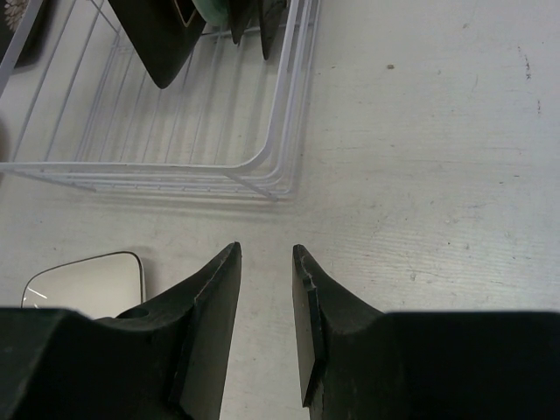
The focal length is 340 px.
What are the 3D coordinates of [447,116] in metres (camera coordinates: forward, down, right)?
(0.296, -0.086, 0.145)

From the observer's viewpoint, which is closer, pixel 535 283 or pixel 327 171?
pixel 535 283

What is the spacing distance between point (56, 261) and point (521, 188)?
480 millimetres

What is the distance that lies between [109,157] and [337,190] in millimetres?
282

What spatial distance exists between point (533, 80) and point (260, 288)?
0.953 feet

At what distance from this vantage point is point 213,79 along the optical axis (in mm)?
391

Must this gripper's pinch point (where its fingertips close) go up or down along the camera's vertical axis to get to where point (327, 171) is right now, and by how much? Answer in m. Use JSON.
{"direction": "up", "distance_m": 0.058}

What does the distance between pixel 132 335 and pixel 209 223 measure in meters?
0.306

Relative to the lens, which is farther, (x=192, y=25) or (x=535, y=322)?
(x=192, y=25)

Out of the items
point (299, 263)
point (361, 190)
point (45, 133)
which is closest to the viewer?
point (299, 263)

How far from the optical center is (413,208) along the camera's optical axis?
28.6 cm

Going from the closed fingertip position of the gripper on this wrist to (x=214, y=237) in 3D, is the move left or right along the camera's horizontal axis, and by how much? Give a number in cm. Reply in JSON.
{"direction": "left", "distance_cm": 5.9}

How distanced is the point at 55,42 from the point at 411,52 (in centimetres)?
51.1

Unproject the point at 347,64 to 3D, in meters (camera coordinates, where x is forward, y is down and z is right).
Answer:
(0.340, -0.150, 0.067)

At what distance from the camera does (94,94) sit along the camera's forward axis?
0.453m

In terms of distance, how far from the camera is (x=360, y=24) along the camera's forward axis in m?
0.347

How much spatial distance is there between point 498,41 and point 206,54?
30.2 cm

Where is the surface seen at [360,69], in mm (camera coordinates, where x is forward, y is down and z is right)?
(334, -143, 79)

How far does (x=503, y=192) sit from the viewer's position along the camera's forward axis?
0.267 metres

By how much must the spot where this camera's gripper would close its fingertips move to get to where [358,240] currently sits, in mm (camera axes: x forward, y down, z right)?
(145, 5, 73)

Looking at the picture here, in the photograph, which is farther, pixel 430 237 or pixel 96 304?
pixel 96 304

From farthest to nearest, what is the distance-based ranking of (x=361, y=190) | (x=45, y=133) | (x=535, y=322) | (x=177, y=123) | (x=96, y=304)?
(x=45, y=133) → (x=177, y=123) → (x=96, y=304) → (x=361, y=190) → (x=535, y=322)

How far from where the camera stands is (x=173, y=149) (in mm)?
385

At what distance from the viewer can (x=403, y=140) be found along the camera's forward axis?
0.995 ft

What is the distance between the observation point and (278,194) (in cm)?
32.3

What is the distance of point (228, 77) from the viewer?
38.5cm

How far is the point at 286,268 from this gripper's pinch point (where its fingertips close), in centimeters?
16.3
